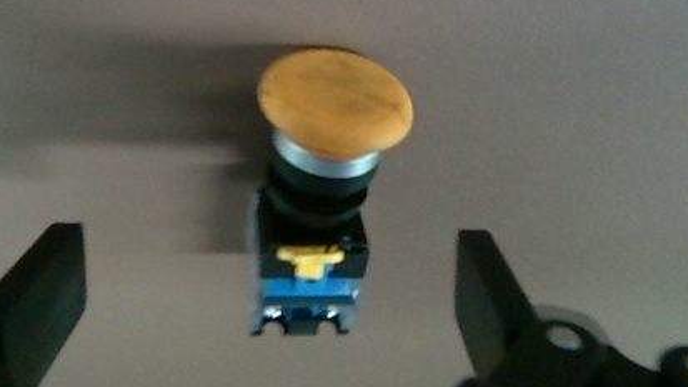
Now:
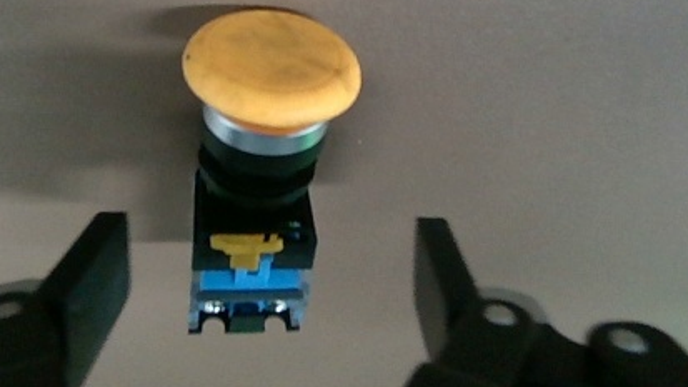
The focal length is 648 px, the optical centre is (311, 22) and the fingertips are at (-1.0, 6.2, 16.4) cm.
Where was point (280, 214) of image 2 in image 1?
[338, 229]
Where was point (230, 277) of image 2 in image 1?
[291, 285]
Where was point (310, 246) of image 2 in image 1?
[363, 257]
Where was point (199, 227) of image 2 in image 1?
[266, 239]
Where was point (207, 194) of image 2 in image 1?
[273, 210]
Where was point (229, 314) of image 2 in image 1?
[286, 318]
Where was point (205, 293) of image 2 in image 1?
[268, 299]
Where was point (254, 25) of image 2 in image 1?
[318, 64]
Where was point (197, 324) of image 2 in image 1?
[258, 327]
